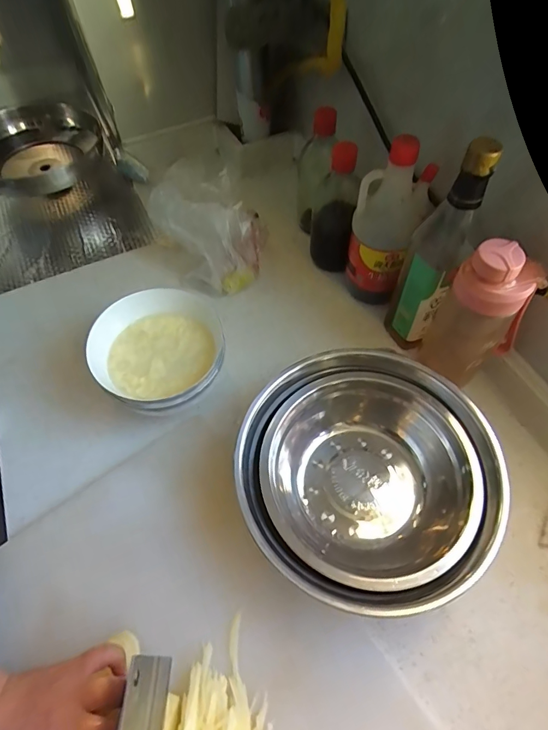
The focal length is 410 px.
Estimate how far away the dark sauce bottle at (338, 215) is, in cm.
56.2
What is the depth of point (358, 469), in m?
0.394
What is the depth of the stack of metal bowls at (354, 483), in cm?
42.7
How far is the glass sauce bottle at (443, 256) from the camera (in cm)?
44.7
